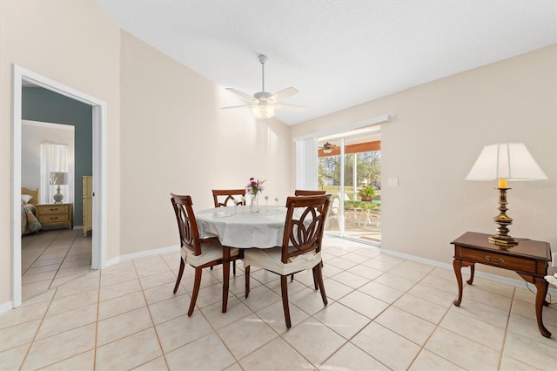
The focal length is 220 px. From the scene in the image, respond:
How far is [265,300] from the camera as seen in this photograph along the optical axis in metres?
2.03

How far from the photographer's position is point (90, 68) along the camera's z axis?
8.46 feet

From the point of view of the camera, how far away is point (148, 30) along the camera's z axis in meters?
2.89

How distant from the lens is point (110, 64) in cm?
283

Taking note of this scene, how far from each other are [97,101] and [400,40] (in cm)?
356

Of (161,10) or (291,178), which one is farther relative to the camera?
(291,178)

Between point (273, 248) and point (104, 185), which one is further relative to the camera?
point (104, 185)

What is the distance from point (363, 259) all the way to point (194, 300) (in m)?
2.34

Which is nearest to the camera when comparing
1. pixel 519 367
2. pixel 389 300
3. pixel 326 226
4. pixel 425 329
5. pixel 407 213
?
pixel 519 367

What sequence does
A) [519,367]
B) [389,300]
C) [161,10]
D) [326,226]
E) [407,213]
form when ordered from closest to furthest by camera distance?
[519,367], [389,300], [161,10], [407,213], [326,226]

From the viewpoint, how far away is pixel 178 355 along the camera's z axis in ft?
4.50

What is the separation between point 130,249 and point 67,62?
2335 mm

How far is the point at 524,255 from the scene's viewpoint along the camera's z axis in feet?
5.34

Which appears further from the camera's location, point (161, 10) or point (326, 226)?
point (326, 226)

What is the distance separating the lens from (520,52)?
226 cm

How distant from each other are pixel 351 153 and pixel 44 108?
22.2ft

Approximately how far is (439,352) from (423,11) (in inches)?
107

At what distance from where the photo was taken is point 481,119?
8.27ft

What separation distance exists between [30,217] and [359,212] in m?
6.34

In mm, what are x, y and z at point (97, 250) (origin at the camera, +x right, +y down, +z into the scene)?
(-2246, 806, 2701)

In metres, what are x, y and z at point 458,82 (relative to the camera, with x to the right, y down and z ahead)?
(2.22, -1.27, 2.68)

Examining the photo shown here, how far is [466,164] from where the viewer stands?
8.66ft

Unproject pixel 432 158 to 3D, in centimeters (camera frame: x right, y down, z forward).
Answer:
(206, -36, 292)
